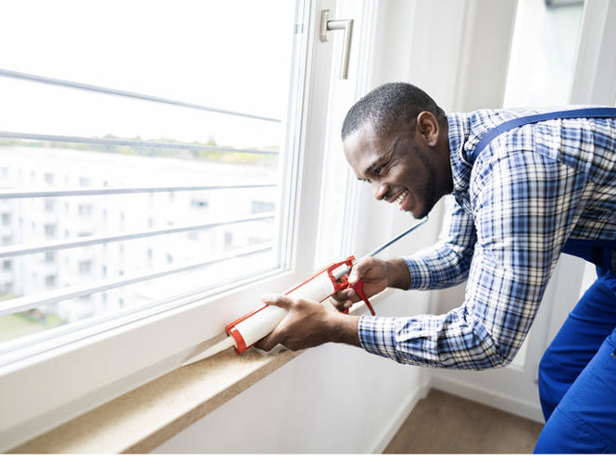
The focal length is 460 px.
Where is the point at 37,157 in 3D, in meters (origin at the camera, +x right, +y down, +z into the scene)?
(-0.42, -0.12, 0.72)

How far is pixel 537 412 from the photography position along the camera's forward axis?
6.69 ft

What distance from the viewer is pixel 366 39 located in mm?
1320

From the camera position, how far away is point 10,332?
0.64 meters

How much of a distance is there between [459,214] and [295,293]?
565 millimetres

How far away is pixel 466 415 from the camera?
6.77 ft

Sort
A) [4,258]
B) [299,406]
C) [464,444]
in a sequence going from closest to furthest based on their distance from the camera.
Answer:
[4,258] → [299,406] → [464,444]

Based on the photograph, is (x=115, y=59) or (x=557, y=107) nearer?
(x=115, y=59)

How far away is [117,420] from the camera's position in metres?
0.69

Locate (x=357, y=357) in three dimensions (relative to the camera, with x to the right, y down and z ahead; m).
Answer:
(0.16, 0.40, 1.45)

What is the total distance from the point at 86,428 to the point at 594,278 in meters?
1.94

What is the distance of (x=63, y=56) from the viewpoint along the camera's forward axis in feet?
2.08

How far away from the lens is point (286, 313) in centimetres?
91

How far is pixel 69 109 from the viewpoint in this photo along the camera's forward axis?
66 centimetres

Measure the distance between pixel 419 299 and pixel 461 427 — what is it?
1.92 feet

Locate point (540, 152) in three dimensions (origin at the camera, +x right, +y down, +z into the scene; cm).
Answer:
(38, -13, 74)

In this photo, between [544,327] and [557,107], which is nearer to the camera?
[557,107]

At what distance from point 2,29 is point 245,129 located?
46 cm

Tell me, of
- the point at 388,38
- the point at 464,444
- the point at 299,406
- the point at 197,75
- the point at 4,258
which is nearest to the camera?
the point at 4,258

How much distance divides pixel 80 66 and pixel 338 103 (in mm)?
761

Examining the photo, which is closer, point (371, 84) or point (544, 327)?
point (371, 84)

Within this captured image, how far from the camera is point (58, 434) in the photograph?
65cm

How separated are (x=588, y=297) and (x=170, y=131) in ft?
3.60
